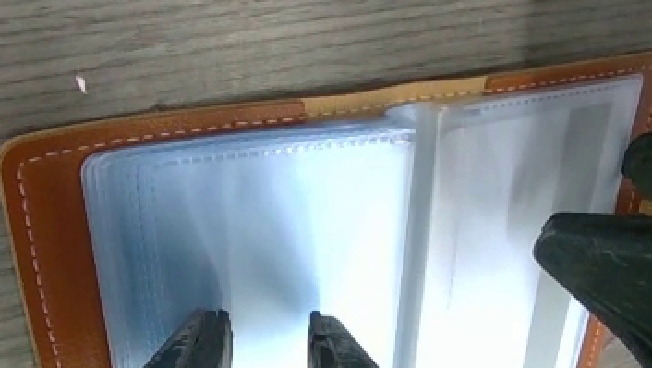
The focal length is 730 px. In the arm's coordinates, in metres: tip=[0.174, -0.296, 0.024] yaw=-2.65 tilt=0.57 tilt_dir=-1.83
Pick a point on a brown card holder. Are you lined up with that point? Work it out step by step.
Brown card holder: pixel (41, 163)
Going straight down, the gripper lands at: (251, 317)
Error right in the image ≈ -0.038 m
Error up in the image ≈ 0.040 m
Image right, in the arm's axes = (cos(yaw), sin(yaw)) = (cos(-2.65), sin(-2.65)) = (-0.882, -0.472)
Image up, in the arm's axes = (-sin(yaw), cos(yaw)) = (0.472, -0.882)
Move = error right × image right + error up × image up = -0.038 × (-0.882, -0.472) + 0.040 × (0.472, -0.882) = (0.052, -0.017) m
Target = tip + move = (0.174, -0.296) + (0.052, -0.017) = (0.226, -0.313) m
Length of the move = √(0.052² + (-0.017)²) = 0.055 m
Lined up (within 0.02 m)? 0.055 ≥ 0.02, so no
